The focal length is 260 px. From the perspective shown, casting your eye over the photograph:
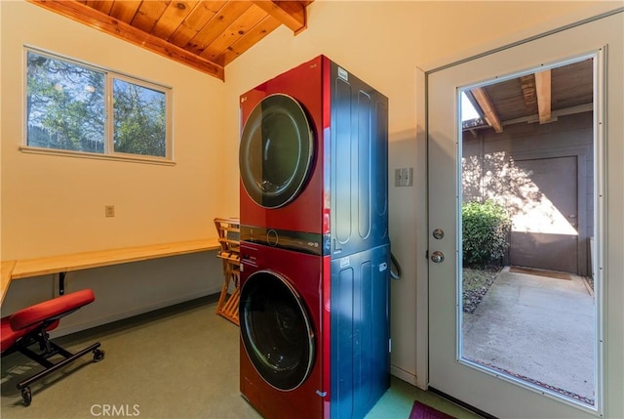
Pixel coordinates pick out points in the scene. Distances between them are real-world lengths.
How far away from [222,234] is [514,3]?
2888 millimetres

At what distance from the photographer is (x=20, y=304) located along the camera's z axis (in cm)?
223

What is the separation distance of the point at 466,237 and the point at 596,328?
66 cm

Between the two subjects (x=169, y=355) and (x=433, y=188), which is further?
(x=169, y=355)

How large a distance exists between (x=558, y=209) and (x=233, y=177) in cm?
316

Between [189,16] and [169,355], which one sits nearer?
[169,355]

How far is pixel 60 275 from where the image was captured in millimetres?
2189

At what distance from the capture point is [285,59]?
8.66 feet

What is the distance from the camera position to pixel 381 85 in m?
1.86

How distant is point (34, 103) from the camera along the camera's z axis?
2.30 metres

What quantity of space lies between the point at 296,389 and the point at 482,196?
1490 millimetres

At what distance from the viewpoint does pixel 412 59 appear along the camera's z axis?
1713mm

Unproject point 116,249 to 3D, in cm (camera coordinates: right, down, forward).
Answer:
(-204, 42, 266)

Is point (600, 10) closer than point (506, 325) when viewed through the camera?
Yes

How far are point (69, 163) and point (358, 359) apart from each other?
302 cm

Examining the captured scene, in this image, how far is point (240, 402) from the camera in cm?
159

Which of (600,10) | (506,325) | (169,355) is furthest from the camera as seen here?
(169,355)

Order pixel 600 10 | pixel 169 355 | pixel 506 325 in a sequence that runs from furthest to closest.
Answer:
1. pixel 169 355
2. pixel 506 325
3. pixel 600 10

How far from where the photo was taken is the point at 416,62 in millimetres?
1694

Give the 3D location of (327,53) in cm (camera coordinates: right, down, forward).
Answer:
(13, -136, 223)

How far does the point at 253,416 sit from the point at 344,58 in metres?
2.59

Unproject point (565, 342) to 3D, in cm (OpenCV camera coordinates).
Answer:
(128, 67, 129)

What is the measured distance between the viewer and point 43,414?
1.51m
